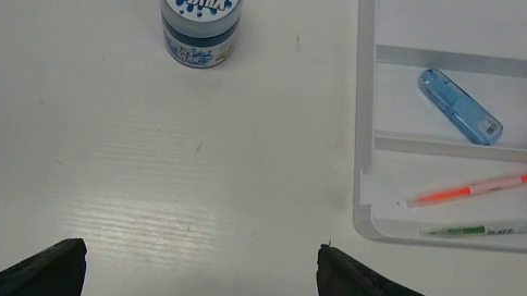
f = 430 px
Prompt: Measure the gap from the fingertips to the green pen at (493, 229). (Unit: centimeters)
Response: 32.7 cm

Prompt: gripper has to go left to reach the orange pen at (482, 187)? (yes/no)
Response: No

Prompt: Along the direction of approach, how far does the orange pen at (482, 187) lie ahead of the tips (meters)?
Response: 0.163 m

